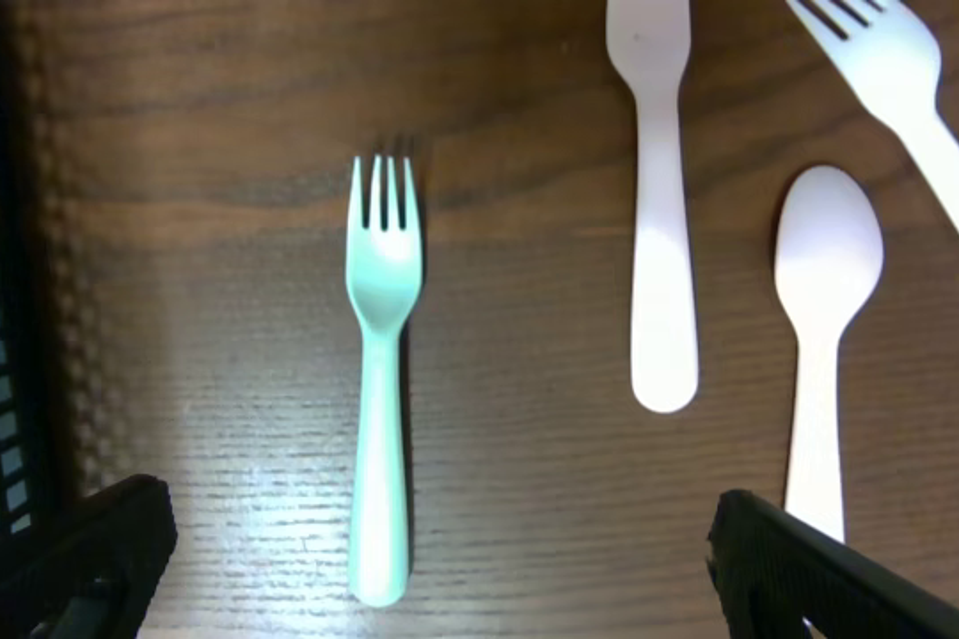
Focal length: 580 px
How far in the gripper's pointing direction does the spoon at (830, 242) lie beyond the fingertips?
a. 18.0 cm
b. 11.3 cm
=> b
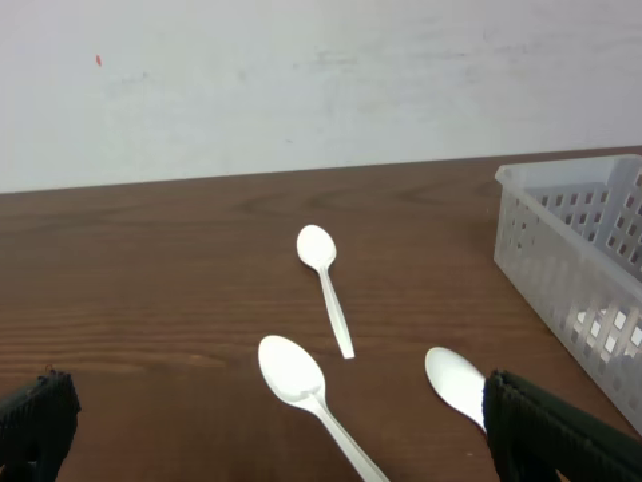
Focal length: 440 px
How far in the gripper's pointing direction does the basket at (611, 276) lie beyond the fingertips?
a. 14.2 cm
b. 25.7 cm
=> a
